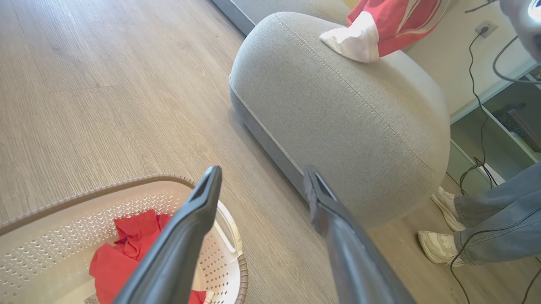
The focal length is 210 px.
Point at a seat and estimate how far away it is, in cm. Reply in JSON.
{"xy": [337, 105], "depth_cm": 43.4}
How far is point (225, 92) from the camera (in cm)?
77.5
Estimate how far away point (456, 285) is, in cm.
76.6
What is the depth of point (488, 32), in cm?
115.9
